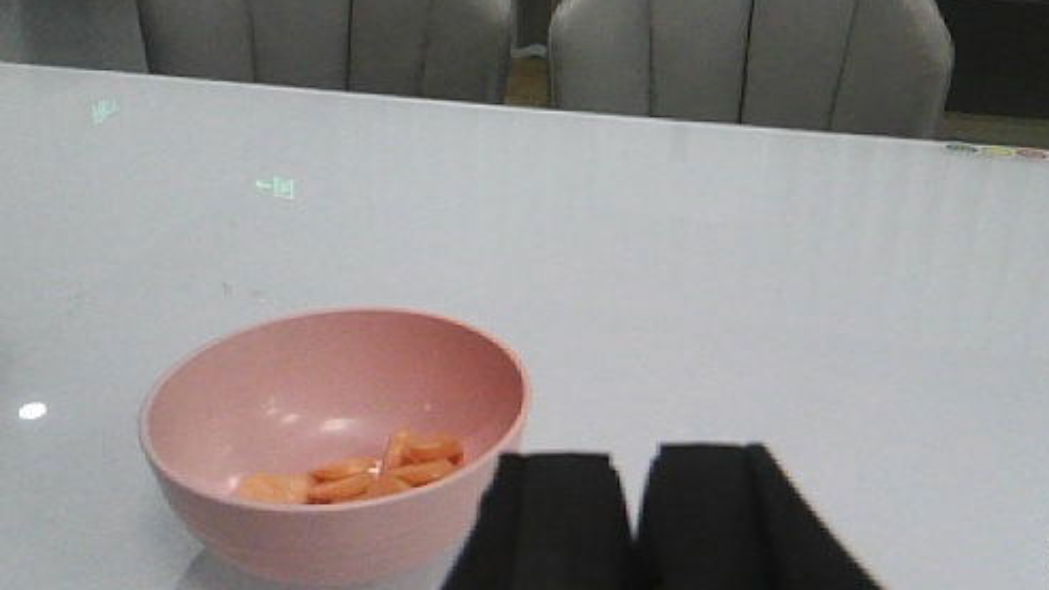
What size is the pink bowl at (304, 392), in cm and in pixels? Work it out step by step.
Real span ≈ 12.3 cm
Edge pixels: (149, 457), (520, 438)
Span in the image = √((520 − 149)² + (457 − 438)²) = 371 px
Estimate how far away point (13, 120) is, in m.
0.826
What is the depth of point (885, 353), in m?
0.553
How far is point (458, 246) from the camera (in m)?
0.652
